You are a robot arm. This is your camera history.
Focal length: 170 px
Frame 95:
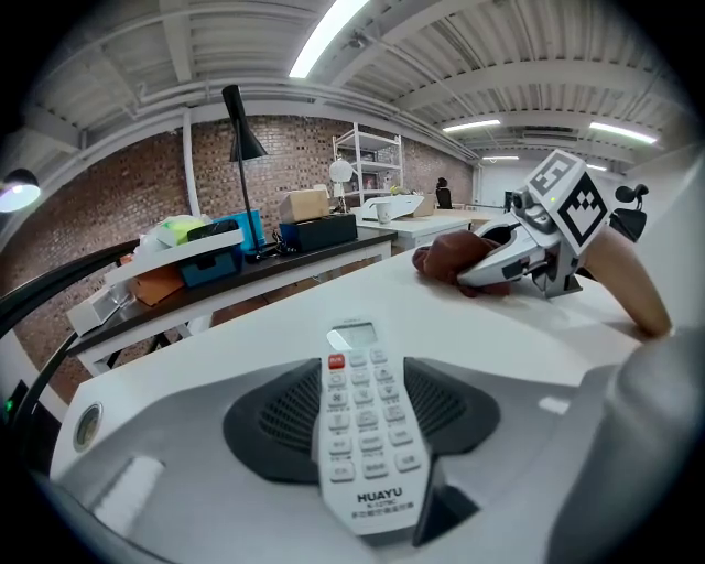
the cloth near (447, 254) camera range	18.3 cm
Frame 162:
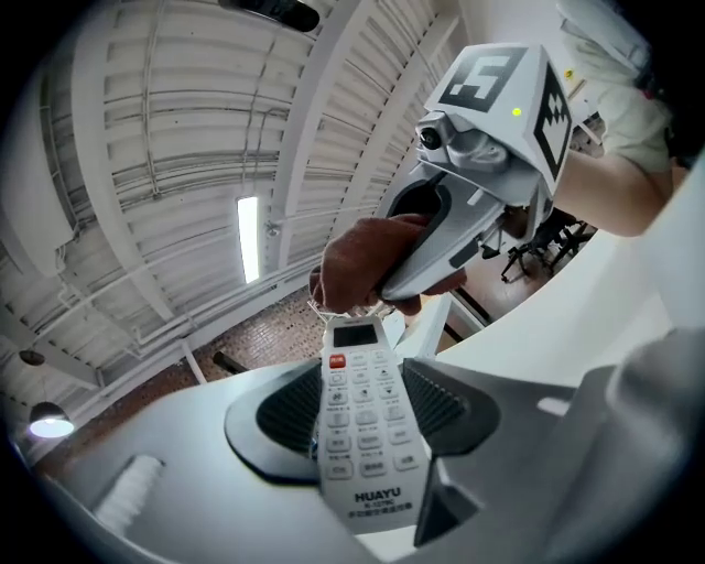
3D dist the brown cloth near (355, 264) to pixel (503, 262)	280.2 cm
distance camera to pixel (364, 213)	427.9 cm
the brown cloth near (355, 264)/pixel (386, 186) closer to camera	The brown cloth near (355, 264)
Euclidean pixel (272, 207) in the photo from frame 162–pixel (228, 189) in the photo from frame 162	67.7 cm
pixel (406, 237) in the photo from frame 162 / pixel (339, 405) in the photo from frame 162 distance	11.1 cm
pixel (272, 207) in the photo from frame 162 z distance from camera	209.3 cm
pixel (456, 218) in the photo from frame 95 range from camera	85.1 cm
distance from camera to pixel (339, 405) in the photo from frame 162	7.4 cm
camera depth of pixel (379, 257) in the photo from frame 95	63.8 cm
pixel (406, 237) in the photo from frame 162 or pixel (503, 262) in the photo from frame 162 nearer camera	Pixel (406, 237) in the photo from frame 162
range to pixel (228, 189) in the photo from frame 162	146.8 cm
